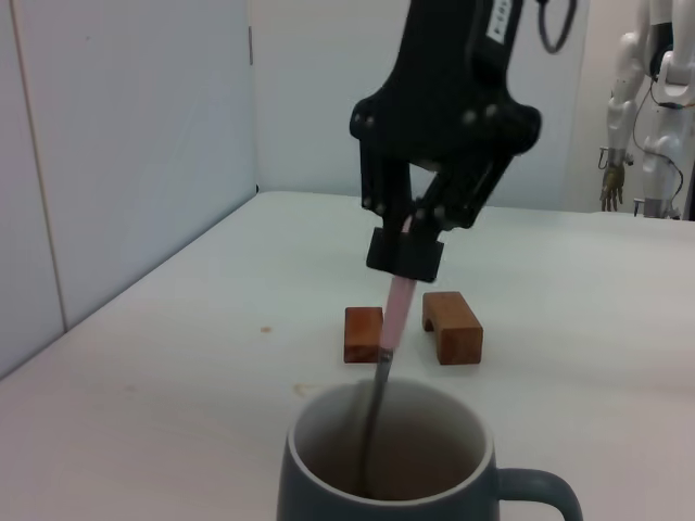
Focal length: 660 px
### Less than 2 m between the lens and point (553,160)? (Y/N)
Y.

### Say whether point (239,370) sits closer to the lens than point (287,24) does. (Y/N)
Y.

### the depth at point (38,337)?
It's about 0.496 m away.

### Depth-wise, point (117,327) or point (627,147): which comes first?
Point (117,327) is the nearer one.

### Find the distance between point (287,24) and point (117,327).
Around 0.456 m, point to point.

### Check: point (629,18) nearer than 3 m to camera? (Y/N)
Y.

